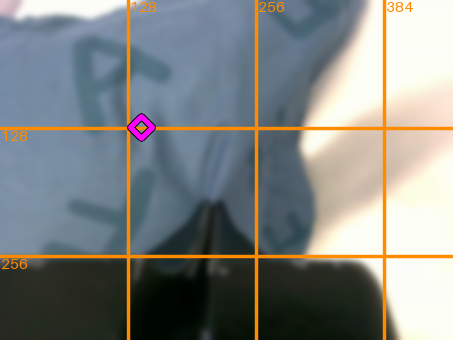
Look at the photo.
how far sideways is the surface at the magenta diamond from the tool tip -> 0.059 meters left
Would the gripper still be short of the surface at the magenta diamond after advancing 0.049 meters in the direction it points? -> Yes
